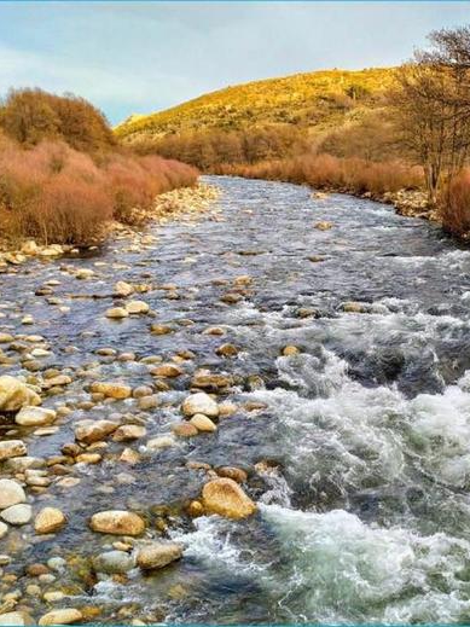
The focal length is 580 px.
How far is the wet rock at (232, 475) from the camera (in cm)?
513.7
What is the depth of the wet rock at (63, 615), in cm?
344.1
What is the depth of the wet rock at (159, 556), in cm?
403.5
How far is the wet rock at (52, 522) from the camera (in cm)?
431.2
